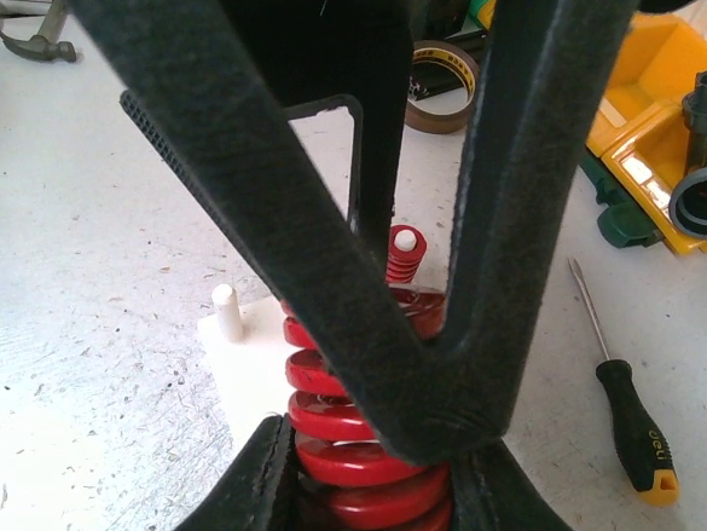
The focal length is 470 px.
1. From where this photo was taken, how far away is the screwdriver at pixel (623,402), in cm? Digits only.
32.2
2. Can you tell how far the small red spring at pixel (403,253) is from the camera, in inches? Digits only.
12.1
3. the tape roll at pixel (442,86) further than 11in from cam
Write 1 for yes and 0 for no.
1
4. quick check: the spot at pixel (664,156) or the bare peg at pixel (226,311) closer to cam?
bare peg at pixel (226,311)
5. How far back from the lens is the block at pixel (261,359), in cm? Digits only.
30.8
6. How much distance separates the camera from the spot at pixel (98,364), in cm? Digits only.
30.3
